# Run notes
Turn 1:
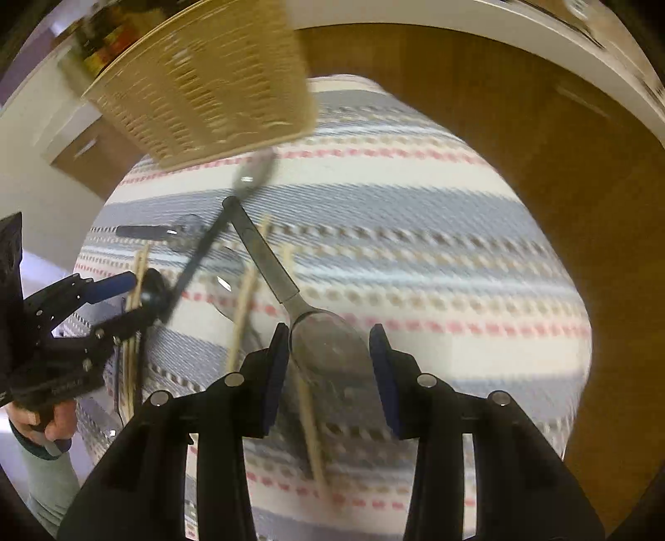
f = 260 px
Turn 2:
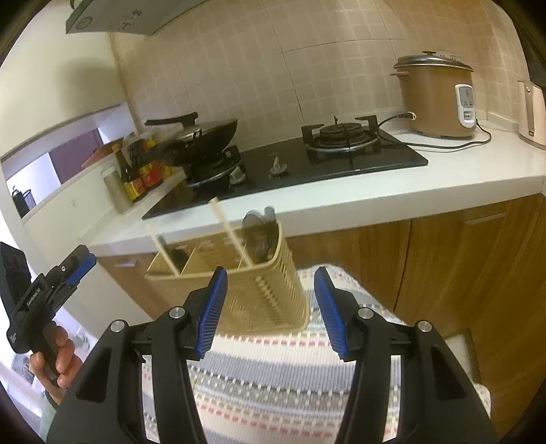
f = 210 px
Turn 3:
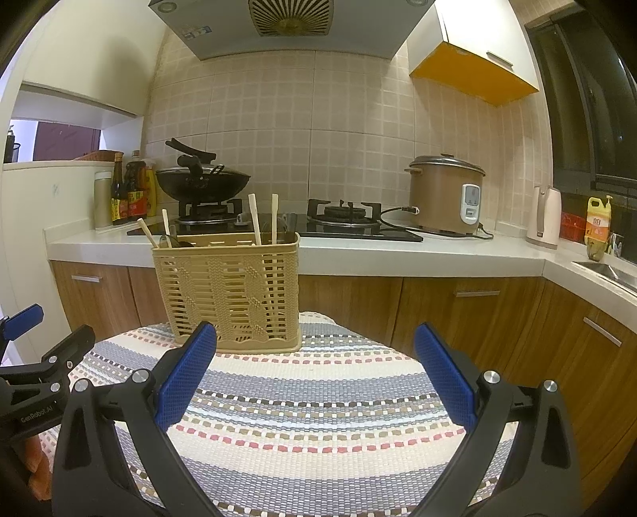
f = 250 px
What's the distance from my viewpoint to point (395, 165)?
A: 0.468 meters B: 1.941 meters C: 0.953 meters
C
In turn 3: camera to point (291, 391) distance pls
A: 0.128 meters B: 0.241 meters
B
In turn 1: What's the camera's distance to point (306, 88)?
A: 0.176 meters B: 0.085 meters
A
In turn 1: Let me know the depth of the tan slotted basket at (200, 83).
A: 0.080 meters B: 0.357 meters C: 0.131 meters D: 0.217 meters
C
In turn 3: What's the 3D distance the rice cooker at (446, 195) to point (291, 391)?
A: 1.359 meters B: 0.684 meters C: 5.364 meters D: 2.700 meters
B
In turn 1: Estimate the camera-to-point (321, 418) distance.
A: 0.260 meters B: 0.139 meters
B
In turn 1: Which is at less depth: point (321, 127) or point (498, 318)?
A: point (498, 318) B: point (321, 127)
A
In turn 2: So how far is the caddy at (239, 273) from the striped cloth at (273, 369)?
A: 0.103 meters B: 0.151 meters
B
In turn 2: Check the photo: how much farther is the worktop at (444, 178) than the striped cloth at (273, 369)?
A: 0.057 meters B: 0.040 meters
B
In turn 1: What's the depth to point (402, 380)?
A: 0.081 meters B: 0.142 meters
A
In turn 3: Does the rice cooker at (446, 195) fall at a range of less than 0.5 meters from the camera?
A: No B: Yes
A
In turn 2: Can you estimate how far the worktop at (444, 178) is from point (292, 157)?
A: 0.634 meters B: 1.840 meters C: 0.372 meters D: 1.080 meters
C
